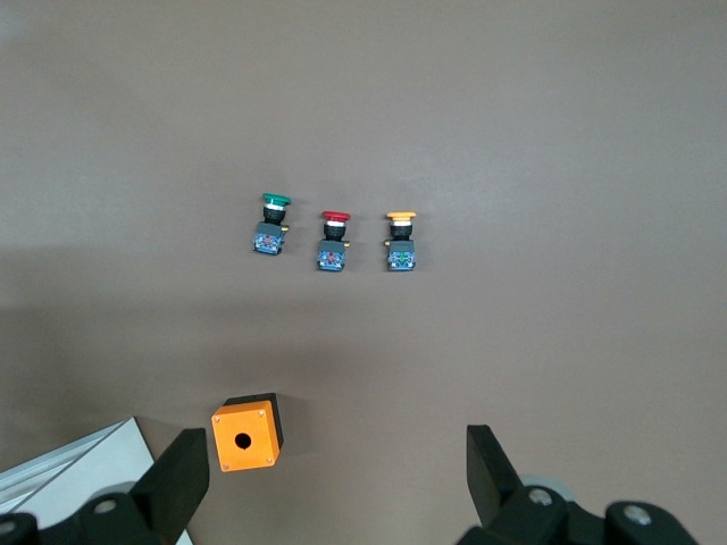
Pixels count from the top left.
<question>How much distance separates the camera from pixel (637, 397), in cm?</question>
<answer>61.6 centimeters</answer>
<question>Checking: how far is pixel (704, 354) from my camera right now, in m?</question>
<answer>0.608 meters</answer>
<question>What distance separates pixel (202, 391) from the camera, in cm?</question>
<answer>62.8 centimeters</answer>
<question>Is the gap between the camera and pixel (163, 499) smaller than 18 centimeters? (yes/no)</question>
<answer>Yes</answer>
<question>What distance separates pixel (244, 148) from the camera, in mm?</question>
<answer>593 millimeters</answer>
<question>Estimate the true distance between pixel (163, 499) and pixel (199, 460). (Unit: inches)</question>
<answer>1.1 inches</answer>
